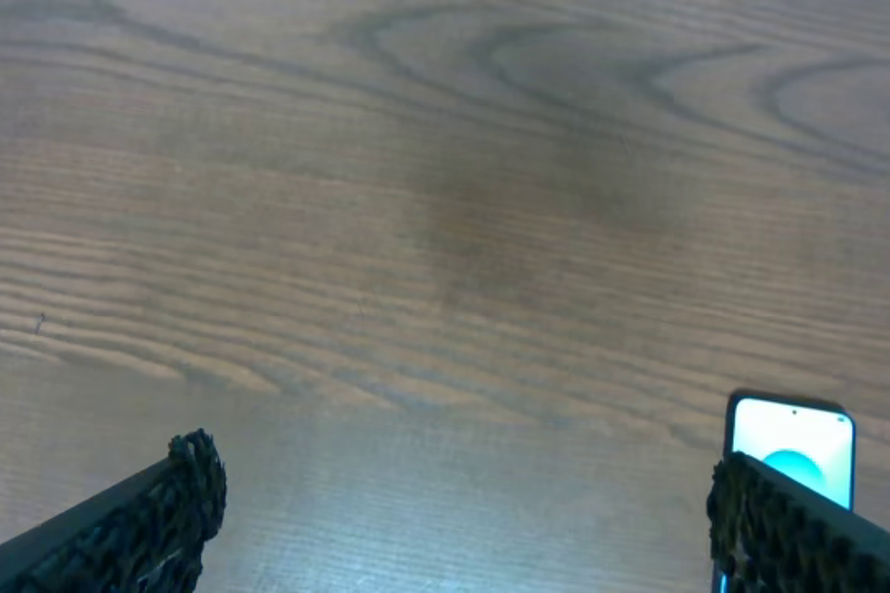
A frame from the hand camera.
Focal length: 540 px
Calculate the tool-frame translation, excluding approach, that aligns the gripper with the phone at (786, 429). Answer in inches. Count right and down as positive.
+7.6, +5.5

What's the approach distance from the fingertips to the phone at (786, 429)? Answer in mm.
183

